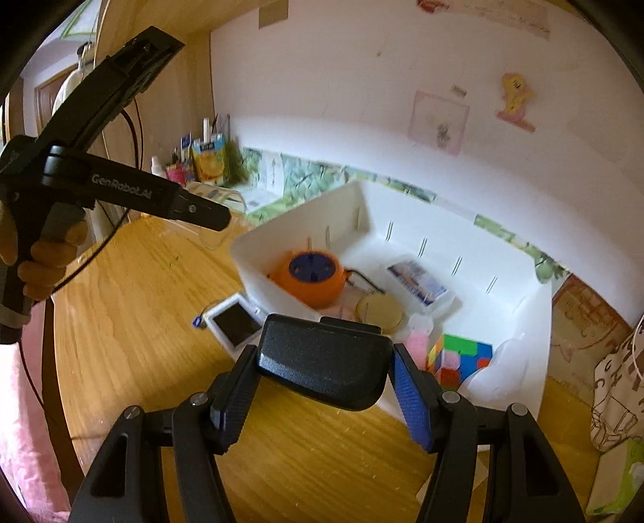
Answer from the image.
pixel (395, 444) camera distance ... 0.181 metres.
pixel (323, 240) z-depth ... 0.354 metres.
pixel (152, 200) depth from viewpoint ... 0.090 metres.
